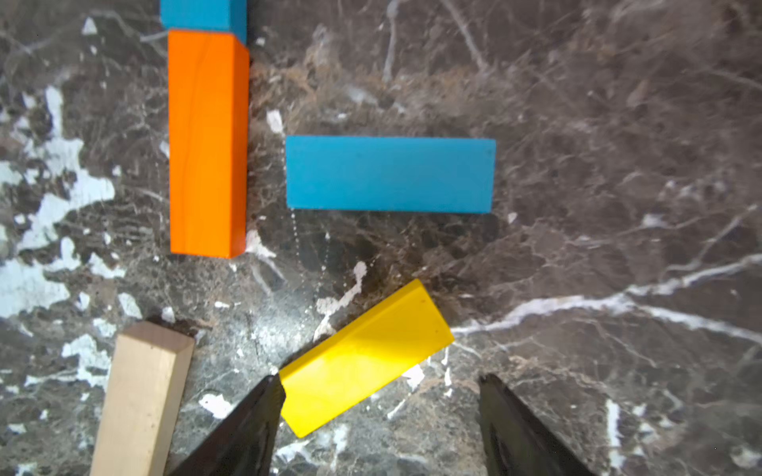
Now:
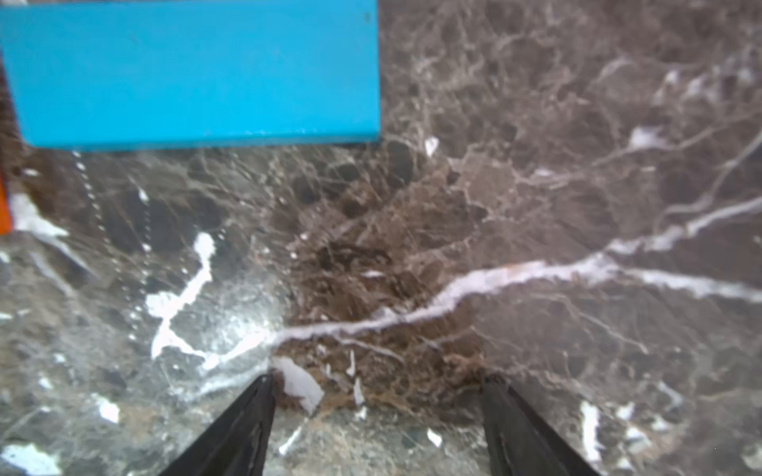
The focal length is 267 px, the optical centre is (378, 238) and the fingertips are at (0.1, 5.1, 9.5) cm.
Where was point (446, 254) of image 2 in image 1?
[516, 286]
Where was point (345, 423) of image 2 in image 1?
[436, 399]
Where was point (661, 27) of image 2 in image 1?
[662, 154]
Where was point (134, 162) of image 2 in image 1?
[326, 216]
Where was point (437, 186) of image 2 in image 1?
[514, 242]
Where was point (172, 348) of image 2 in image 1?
[327, 335]
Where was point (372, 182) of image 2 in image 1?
[472, 237]
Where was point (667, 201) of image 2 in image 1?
[668, 261]
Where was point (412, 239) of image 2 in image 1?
[494, 275]
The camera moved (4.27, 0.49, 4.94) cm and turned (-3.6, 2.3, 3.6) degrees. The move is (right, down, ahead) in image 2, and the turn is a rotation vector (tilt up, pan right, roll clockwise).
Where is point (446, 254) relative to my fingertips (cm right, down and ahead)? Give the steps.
Same point in image 1: (516, 286)
Lens distortion: small
Without the rotation = (516, 286) rotated by (3.6, -2.3, -3.6) degrees = (504, 260)
Shift in x = 504 − 446 = 58 px
Pixels from centre = 504 − 378 = 126 px
Depth = (focal length × move right − pixels from centre × move ahead) ÷ shift = (267 × 4.27 − 126 × 4.94) ÷ 58 = (1140.09 − 622.44) ÷ 58 = 517.65 ÷ 58 = 8.9 cm
Right of the camera = (x − centre x) × depth ÷ focal length = (446 − 378) × 8.9 ÷ 267 = 2.3 cm
Down from the camera = (y − centre y) × depth ÷ focal length = (254 − 238) × 8.9 ÷ 267 = 0.5 cm
From the fingertips = (right, down, depth) − fingertips = (2.3, 0.5, 8.9) − (0.1, 5.1, 9.5) = (2.2, -4.6, -0.6) cm
Between the fingers? no
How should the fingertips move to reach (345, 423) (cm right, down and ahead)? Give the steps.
Same point in image 1: (436, 399)
Lens distortion: small
Without the rotation = (436, 399) rotated by (3.6, -2.3, -3.6) degrees = (432, 372)
Shift in x = 432 − 345 = 87 px
Pixels from centre = 432 − 378 = 54 px
Depth = (focal length × move right − pixels from centre × move ahead) ÷ shift = (267 × 4.27 − 54 × 4.94) ÷ 87 = (1140.09 − 266.76) ÷ 87 = 873.33 ÷ 87 = 10.0 cm
Right of the camera ≈ -1.2 cm
Down from the camera ≈ 6.5 cm
From the fingertips = (right, down, depth) − fingertips = (-1.2, 6.5, 10.0) − (0.1, 5.1, 9.5) = (-1.3, 1.4, 0.5) cm
Between the fingers? maybe
